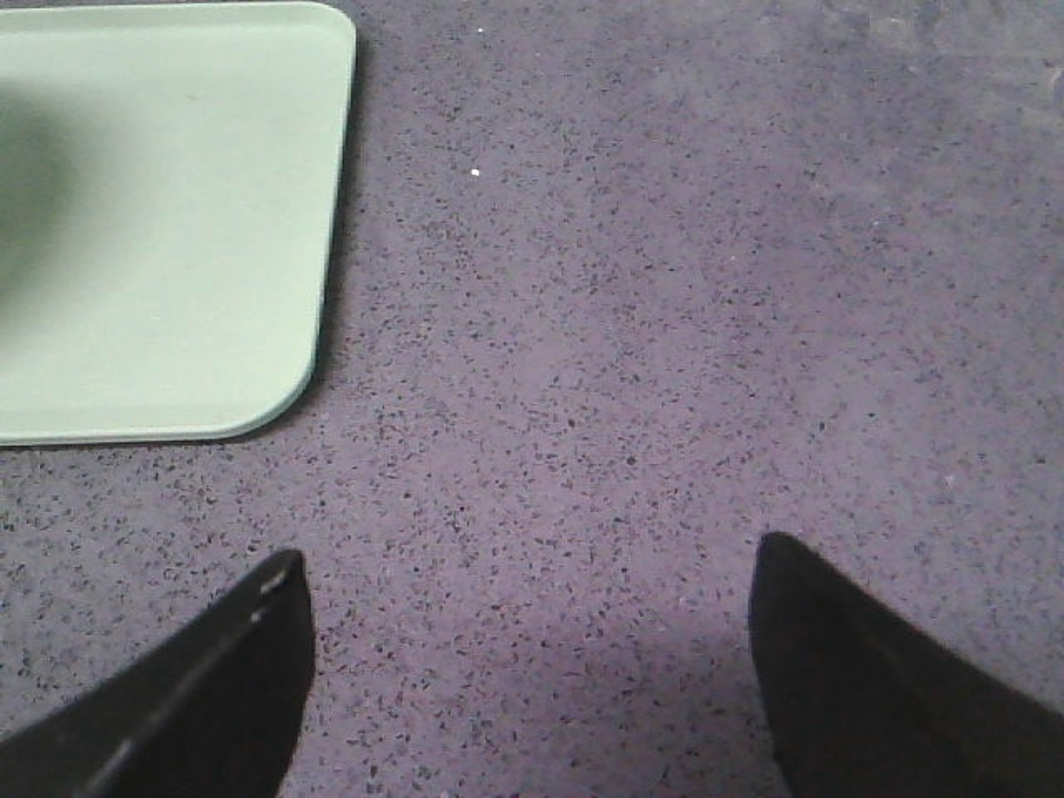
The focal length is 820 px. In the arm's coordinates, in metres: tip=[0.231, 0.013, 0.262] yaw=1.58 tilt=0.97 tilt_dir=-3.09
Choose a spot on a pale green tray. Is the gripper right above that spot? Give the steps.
Pale green tray: at (172, 133)
Going straight down, the gripper lands at: (583, 787)
Gap right in the image ≈ -0.185 m
Gap up in the image ≈ 0.289 m
Image right, in the arm's axes = (cos(yaw), sin(yaw)) = (cos(1.58), sin(1.58)) = (-0.009, 1.000)
Image up, in the arm's axes = (-sin(yaw), cos(yaw)) = (-1.000, -0.009)
Move = gap right * image right + gap up * image up = -0.185 * (-0.009, 1.000) + 0.289 * (-1.000, -0.009) = (-0.287, -0.188) m
Goal = tip + move = (0.231, 0.013) + (-0.287, -0.188) = (-0.056, -0.175) m
Length of the move = sqrt((-0.287)^2 + (-0.188)^2) = 0.343 m
Lined up (within 0.02 m)? 0.343 >= 0.02, so no
